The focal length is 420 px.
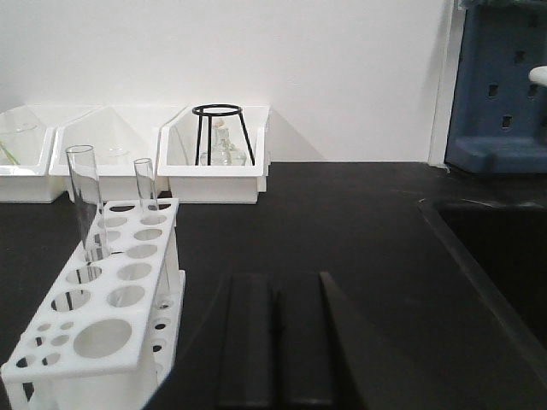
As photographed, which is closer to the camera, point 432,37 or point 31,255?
point 31,255

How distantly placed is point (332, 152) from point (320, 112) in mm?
85

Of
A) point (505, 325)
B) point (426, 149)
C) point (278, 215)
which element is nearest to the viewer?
point (505, 325)

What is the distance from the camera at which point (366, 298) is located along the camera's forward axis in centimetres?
43.1

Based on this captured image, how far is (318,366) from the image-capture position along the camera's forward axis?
3.05 inches

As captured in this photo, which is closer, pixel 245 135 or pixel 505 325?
pixel 505 325

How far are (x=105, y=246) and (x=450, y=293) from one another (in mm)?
338

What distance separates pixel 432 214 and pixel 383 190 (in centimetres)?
10.7

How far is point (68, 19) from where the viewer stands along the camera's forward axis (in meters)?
0.76

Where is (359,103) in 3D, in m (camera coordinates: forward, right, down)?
(0.808, 0.160, -0.172)

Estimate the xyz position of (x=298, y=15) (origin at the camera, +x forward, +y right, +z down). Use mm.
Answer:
(750, 41, -315)

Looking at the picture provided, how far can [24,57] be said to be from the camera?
78.7cm

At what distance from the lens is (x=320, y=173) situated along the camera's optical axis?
0.78 m

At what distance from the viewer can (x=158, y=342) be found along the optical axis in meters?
0.36

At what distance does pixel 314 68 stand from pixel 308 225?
0.34 metres

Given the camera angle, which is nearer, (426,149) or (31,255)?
(31,255)

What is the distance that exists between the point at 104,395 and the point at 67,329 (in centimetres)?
5.2

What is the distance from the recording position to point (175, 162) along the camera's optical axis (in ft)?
2.21

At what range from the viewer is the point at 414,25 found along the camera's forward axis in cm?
75.3

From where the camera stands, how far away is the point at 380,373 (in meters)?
0.07

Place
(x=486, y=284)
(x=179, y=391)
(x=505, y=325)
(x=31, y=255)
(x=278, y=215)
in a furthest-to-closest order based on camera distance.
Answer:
(x=278, y=215) > (x=31, y=255) > (x=486, y=284) > (x=505, y=325) > (x=179, y=391)

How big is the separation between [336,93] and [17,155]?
566 millimetres

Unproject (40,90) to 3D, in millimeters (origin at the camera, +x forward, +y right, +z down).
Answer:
(810, -449, -198)
